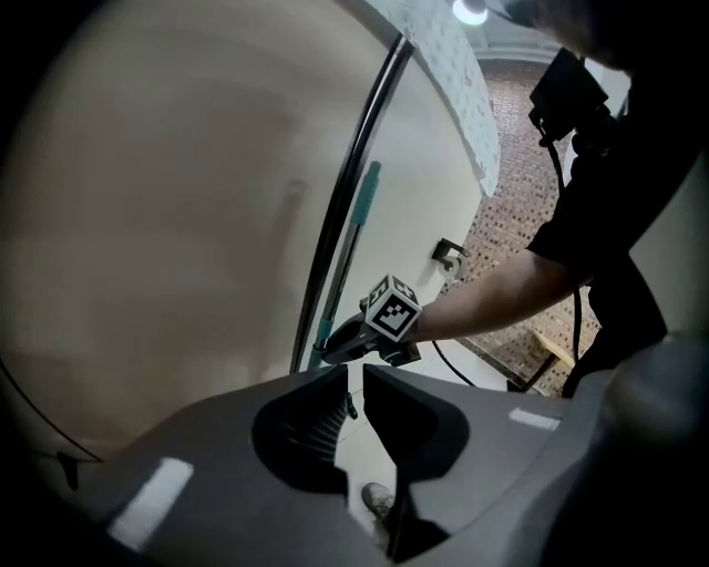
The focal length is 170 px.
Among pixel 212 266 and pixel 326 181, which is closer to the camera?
pixel 212 266

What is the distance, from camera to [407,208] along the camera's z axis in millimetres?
419

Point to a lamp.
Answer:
(471,9)

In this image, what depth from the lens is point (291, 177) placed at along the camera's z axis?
232 mm

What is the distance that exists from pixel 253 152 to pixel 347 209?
0.189 meters

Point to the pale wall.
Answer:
(166,200)

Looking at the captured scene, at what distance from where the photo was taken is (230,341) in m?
0.287

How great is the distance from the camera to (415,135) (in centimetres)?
31.1

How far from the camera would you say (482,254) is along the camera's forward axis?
191.6 centimetres

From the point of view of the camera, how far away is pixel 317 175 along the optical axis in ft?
0.835

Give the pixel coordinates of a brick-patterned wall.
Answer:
[510,223]

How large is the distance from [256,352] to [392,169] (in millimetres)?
521

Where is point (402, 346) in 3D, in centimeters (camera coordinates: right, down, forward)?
(8.3, 10.6, 26.5)

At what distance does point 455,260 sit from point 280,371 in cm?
72.8

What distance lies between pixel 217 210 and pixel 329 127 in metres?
0.223

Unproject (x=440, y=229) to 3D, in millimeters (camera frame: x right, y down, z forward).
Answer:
(340, -207, 594)

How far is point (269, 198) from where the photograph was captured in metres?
0.227

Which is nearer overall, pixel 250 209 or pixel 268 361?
pixel 250 209

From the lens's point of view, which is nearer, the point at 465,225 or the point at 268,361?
the point at 268,361

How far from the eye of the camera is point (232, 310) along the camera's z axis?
0.266 meters
